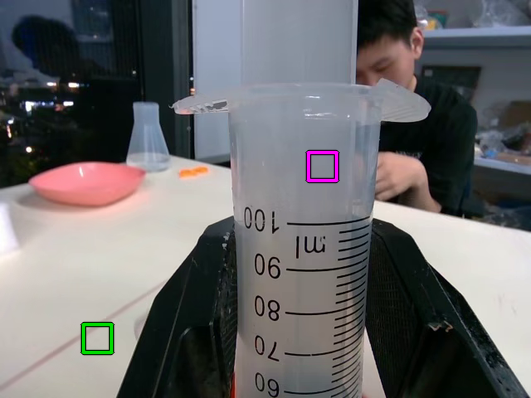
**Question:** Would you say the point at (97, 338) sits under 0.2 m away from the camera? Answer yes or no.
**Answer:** no

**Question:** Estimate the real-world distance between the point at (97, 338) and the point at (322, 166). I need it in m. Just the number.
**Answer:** 0.258

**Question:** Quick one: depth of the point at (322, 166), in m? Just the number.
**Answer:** 0.070

